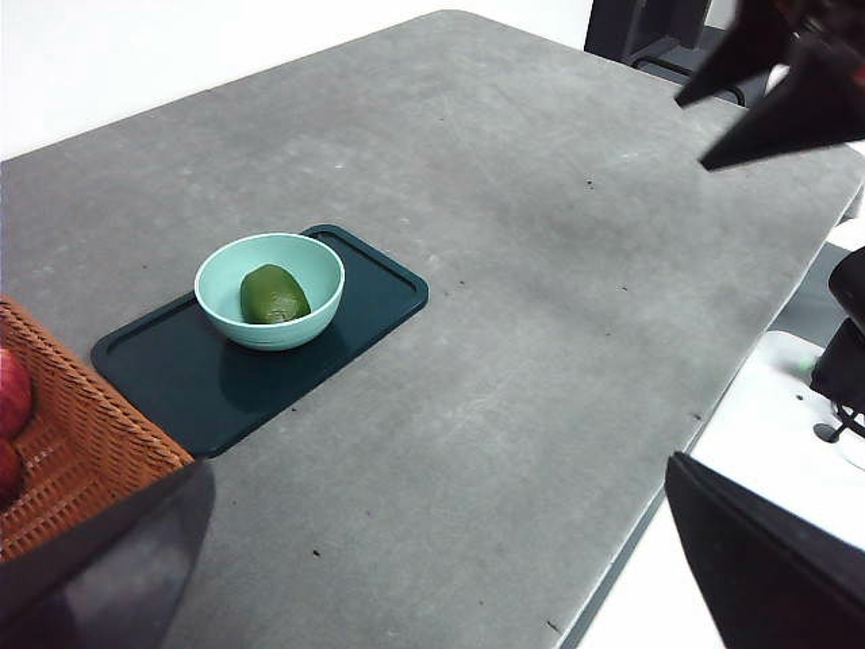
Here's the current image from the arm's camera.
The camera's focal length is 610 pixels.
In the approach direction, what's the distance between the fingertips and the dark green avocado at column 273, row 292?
15.9 inches

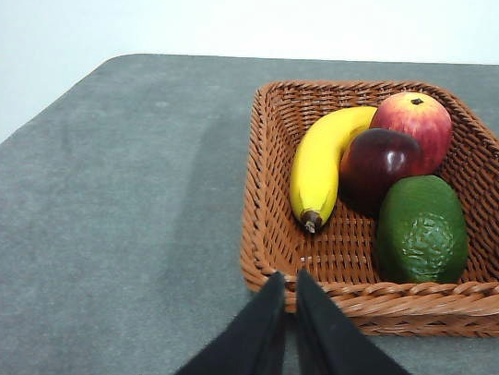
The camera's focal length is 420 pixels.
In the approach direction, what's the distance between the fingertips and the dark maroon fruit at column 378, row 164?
7.4 inches

